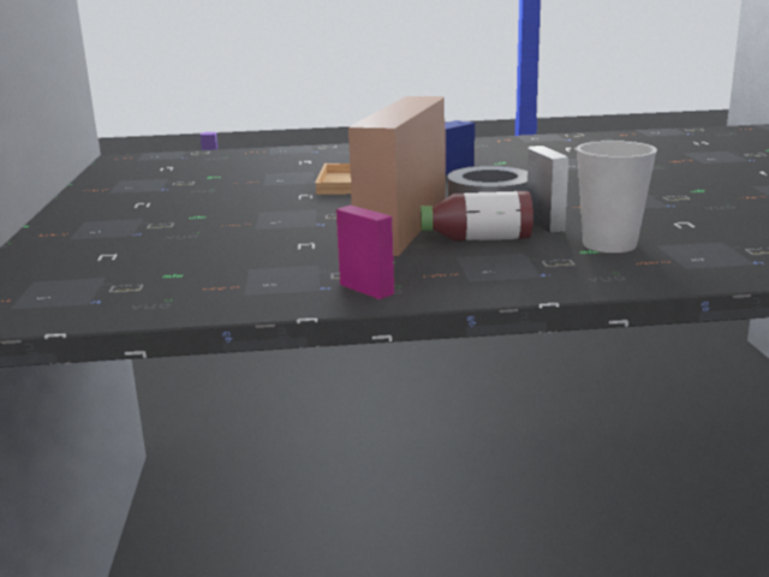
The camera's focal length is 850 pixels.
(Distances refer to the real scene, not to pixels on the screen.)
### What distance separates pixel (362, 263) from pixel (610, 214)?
approx. 29.8 cm

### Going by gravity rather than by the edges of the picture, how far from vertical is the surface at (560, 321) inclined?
approx. 0°

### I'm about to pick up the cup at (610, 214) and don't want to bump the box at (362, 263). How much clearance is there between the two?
approx. 25.3 cm

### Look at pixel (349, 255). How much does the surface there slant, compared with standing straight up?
approx. 0°

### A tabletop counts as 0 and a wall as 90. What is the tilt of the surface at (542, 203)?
approx. 90°

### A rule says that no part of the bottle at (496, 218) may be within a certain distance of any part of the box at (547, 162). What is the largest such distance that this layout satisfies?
approx. 2.5 cm

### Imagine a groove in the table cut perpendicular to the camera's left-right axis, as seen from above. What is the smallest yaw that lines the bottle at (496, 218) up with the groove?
approx. 89°

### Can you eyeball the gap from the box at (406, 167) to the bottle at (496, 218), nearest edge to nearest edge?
approx. 0.6 cm

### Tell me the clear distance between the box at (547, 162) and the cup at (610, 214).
approx. 2.8 cm

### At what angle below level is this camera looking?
approx. 21°

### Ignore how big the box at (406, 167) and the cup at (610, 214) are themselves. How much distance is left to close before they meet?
approx. 18.9 cm

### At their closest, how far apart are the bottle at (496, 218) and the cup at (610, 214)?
approx. 5.6 cm

